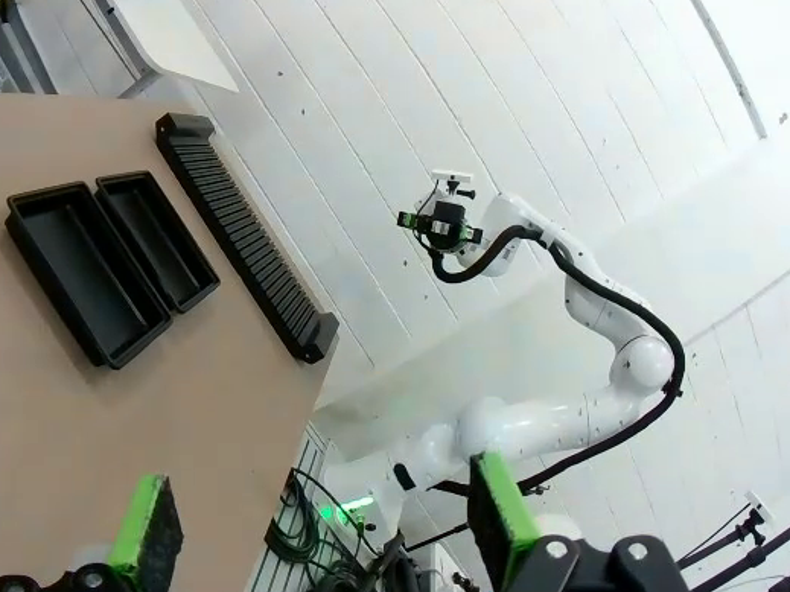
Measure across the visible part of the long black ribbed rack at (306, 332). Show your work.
True size ≈ 47.1 cm
Opposite edges: (171, 115), (325, 356)
Apparent size = sqrt((325 - 171)^2 + (356 - 115)^2) = 286 px
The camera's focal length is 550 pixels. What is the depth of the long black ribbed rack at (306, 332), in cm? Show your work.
Depth = focal length * true size / apparent size = 550 * 47.1 / 286 = 90.6 cm
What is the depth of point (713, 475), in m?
1.966
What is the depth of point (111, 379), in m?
0.487
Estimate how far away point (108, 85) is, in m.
2.103
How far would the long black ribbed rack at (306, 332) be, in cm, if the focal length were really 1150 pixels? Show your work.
Depth = focal length * true size / apparent size = 1150 * 47.1 / 286 = 189.4 cm
